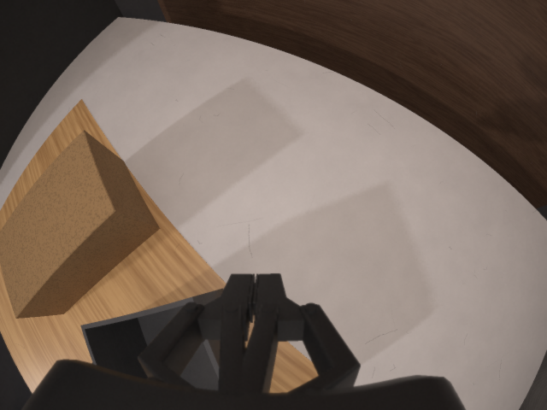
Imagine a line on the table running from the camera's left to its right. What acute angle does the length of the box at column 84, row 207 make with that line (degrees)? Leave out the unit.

38

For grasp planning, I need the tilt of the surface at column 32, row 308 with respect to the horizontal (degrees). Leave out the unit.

90

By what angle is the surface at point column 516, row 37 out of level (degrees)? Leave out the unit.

90

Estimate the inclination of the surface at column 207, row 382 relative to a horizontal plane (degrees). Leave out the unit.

0

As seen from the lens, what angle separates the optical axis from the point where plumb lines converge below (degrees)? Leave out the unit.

15

